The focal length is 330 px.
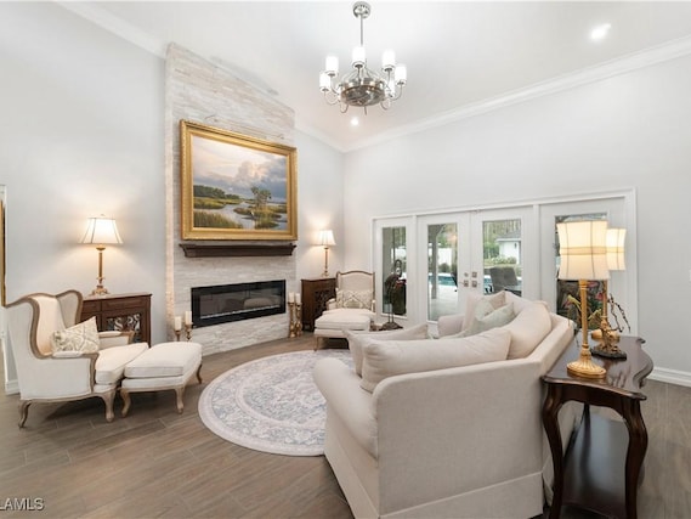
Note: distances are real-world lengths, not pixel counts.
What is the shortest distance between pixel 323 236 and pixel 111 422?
4.09m

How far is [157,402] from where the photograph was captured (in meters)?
3.20

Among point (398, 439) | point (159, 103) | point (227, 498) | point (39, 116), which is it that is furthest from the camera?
point (159, 103)

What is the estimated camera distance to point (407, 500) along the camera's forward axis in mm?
1497

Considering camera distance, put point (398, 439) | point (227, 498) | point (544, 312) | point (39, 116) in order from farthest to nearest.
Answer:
point (39, 116)
point (544, 312)
point (227, 498)
point (398, 439)

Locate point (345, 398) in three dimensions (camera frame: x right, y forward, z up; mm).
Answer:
(0, 1733, -733)

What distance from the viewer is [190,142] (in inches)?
177

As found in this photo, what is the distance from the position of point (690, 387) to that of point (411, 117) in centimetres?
488

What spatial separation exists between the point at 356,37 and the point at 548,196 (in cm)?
307

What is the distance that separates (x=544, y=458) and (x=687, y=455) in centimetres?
138

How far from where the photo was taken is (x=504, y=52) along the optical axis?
3.73 meters

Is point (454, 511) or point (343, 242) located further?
point (343, 242)

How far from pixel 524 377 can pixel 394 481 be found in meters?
0.81

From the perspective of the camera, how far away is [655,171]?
3.50 m

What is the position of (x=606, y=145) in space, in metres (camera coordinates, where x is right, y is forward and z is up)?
(3.04, 3.78, 1.33)

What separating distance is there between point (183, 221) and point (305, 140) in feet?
9.34

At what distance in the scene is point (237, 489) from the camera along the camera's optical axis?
201 centimetres

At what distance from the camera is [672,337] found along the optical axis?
11.3 ft

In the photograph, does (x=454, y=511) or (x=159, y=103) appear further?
(x=159, y=103)

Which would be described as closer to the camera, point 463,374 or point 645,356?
point 463,374

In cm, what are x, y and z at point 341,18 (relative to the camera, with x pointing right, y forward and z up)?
(-4, 344, 253)

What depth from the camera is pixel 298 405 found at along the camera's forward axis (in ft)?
10.1

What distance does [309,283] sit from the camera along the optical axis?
5.85m
